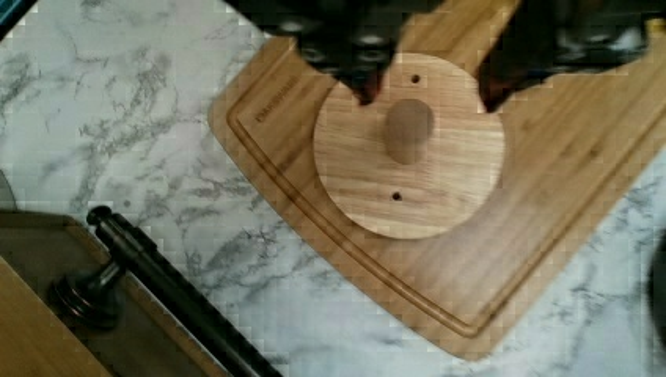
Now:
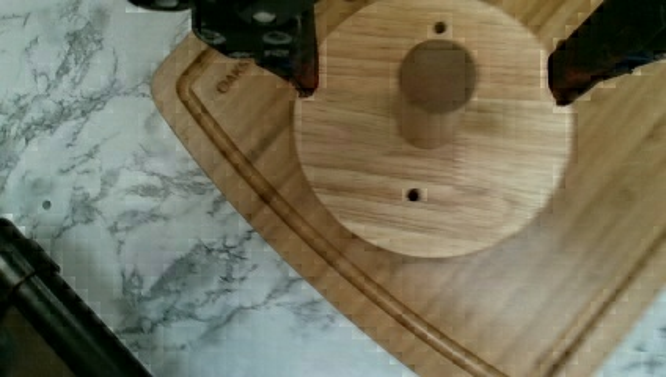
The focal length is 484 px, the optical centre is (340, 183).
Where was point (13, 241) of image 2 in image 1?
[127, 228]
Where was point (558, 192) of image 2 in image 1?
[494, 193]
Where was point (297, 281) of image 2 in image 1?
[314, 258]
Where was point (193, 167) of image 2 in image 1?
[238, 175]
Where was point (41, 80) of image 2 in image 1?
[119, 109]
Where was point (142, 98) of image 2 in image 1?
[197, 124]
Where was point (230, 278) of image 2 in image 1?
[265, 256]
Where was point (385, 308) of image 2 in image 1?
[377, 275]
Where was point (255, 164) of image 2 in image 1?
[284, 173]
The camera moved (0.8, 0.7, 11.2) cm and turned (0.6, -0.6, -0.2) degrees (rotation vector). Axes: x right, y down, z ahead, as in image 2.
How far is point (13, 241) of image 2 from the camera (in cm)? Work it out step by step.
In image 1: (127, 228)
Lens distortion: small
Without the rotation = (127, 228) rotated by (-0.6, 0.6, 0.2) degrees = (133, 232)
Disparity in x = 133 - 13 = 120 px
Pixels from centre = 133 - 340 = -207 px
Depth = (focal length * move right - pixels from centre * move ahead) / disparity = (484 * 0.8 - (-207) * 11.2) / 120 = (387.2 - (-2318.4)) / 120 = 2705.6 / 120 = 22.5 cm
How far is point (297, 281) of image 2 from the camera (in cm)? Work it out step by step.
In image 1: (314, 258)
Lens distortion: small
Without the rotation = (314, 258) rotated by (-0.6, 0.6, 0.2) degrees = (319, 263)
Disparity in x = 319 - 297 = 22 px
Pixels from centre = 319 - 340 = -21 px
Depth = (focal length * move right - pixels from centre * move ahead) / disparity = (484 * 0.8 - (-21) * 11.2) / 22 = (387.2 - (-235.2)) / 22 = 622.4 / 22 = 28.3 cm
